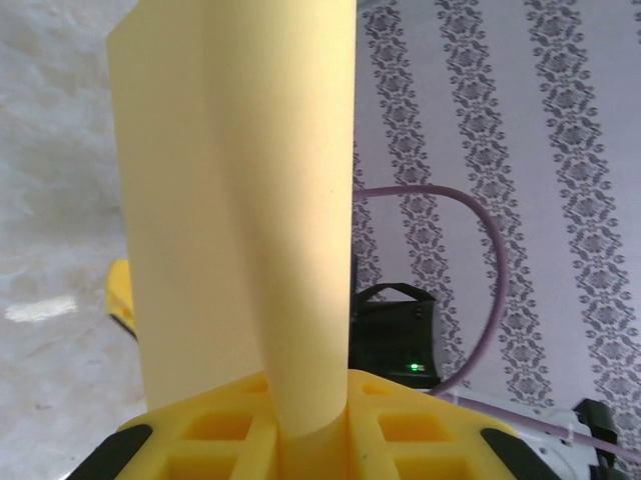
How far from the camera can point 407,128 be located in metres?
0.75

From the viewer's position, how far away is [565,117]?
2.064 feet

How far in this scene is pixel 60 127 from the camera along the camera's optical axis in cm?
36.9

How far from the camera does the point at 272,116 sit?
0.06 m

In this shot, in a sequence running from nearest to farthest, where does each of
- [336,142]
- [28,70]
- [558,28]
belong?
1. [336,142]
2. [28,70]
3. [558,28]

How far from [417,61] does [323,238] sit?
770 millimetres

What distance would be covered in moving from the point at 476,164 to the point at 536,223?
5.63 inches

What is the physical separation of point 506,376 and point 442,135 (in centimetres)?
45.5

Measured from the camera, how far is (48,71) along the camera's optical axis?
36.7 cm

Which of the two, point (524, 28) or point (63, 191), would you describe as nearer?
point (63, 191)

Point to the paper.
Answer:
(240,201)

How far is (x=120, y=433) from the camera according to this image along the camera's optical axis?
0.06 metres

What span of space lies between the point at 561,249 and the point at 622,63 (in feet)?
0.96

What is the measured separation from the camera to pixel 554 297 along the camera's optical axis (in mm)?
663

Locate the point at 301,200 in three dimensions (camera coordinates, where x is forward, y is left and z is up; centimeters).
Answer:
(6.0, 0.2, 0.6)

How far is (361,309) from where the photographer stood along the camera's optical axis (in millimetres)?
277

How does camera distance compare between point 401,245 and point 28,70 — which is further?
point 401,245

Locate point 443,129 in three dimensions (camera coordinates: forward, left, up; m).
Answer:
(0.718, -0.236, 0.209)

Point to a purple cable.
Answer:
(499, 250)
